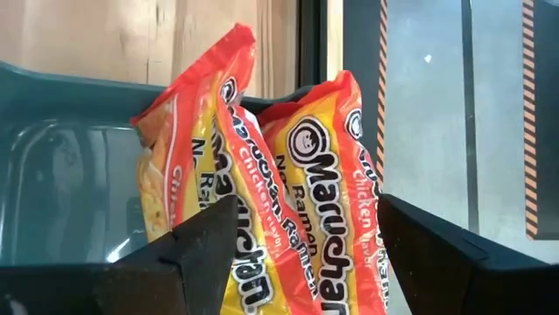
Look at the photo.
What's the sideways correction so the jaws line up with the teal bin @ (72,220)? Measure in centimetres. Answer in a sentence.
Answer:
Relative to the jaws, the side-to-side position of the teal bin @ (72,220) is 14.5 cm to the left.
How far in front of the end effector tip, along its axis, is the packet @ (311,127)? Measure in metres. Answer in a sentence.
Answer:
The forward distance from the fingertips along the gripper's axis to the packet @ (311,127) is 0.032 m.
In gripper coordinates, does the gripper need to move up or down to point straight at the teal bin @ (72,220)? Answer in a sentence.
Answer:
To aim directly at the teal bin @ (72,220), the end effector must shift, in its own frame, down.
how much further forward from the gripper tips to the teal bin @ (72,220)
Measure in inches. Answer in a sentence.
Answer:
The gripper's remaining advance to be level with the teal bin @ (72,220) is 2.2 in.
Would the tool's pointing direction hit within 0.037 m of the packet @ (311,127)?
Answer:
yes
